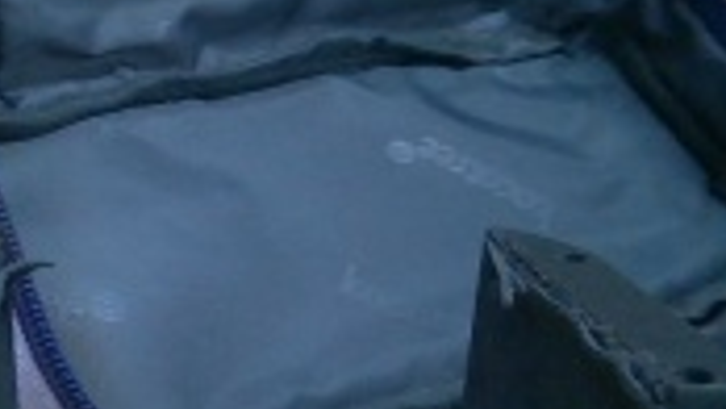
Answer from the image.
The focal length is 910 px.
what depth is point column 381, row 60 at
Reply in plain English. I'd say 24.6 centimetres.
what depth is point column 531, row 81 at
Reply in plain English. I'd say 26.8 centimetres.
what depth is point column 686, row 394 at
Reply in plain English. I'd say 7.8 centimetres.
